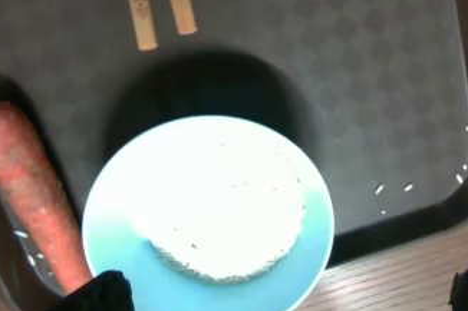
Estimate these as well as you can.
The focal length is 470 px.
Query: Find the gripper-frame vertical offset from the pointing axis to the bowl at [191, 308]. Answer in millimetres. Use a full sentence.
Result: For the arm to point straight at the bowl at [191, 308], its up/down shift in gripper coordinates is 123 millimetres down.
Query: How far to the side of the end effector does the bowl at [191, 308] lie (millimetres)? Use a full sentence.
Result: The side offset from the fingertips to the bowl at [191, 308] works out to 51 millimetres left.
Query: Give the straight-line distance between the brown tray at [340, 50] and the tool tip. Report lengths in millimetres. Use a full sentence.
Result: The brown tray lies roughly 182 millimetres from the fingertips.
